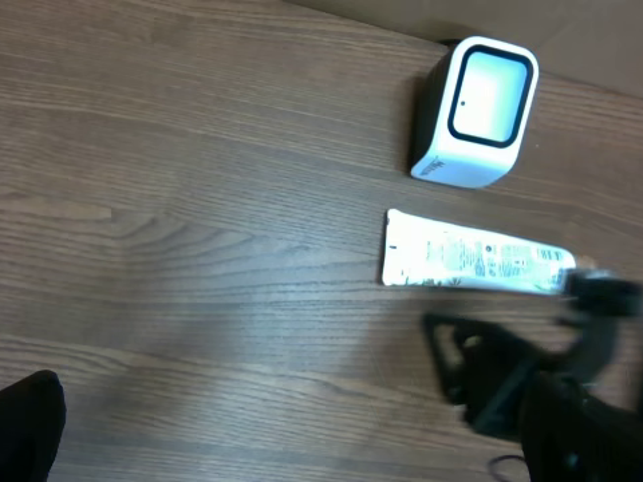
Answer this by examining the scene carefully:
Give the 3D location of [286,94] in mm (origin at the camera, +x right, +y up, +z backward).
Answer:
(-37, 150, -445)

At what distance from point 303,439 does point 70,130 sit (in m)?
0.358

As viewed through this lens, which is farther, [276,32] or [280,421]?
[276,32]

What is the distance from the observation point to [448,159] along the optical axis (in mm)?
420

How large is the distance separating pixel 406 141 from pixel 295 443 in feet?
1.062

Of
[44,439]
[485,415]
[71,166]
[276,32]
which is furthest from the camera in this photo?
[276,32]

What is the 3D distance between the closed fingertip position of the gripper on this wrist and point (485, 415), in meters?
0.233

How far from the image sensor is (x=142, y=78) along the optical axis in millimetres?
407

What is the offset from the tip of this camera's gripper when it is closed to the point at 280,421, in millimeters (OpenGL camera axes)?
(-29, -131, -301)

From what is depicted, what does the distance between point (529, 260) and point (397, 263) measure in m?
0.157

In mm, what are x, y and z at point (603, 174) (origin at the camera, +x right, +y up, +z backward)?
(331, 78, -538)

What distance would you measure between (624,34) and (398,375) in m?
0.414

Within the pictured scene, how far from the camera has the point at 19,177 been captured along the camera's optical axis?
36.4 centimetres

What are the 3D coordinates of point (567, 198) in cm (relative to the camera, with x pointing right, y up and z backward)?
(27.9, 4.8, -51.9)

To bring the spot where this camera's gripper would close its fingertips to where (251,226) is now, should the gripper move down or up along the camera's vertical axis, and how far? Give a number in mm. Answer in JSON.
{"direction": "up", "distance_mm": 48}

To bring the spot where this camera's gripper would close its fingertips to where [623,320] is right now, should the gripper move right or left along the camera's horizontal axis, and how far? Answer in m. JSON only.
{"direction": "right", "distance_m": 0.199}

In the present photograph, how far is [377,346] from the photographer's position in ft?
1.417

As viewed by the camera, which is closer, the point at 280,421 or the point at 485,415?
the point at 485,415

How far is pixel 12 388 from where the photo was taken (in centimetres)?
7.7

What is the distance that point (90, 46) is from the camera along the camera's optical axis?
0.398 meters

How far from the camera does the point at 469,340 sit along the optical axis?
32.8 centimetres

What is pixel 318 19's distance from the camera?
1.530 feet

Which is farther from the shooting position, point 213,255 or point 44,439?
point 213,255

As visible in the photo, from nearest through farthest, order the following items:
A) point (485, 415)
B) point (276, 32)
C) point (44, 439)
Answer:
point (44, 439)
point (485, 415)
point (276, 32)

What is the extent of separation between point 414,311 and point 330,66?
270 millimetres

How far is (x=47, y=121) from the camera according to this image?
14.88 inches
